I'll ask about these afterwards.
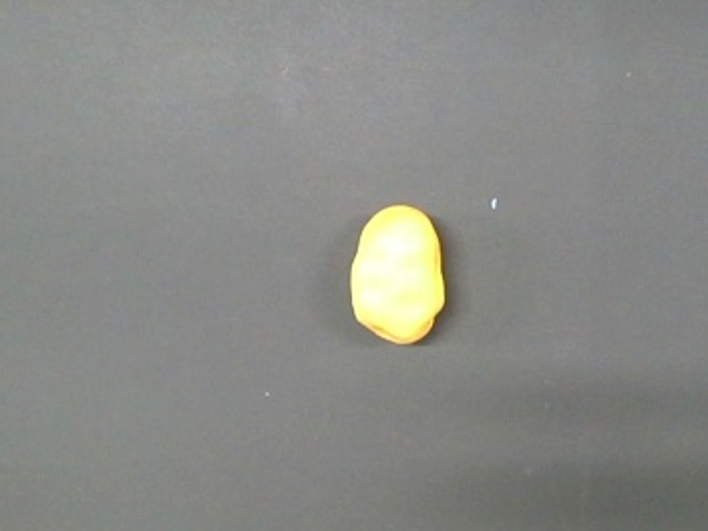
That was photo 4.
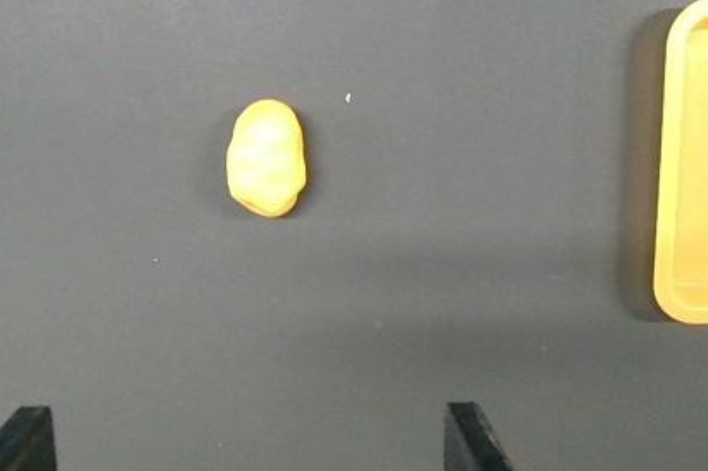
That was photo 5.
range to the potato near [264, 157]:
518 mm
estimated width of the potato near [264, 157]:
65 mm
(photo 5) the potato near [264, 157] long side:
93 mm
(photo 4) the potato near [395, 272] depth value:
513 mm
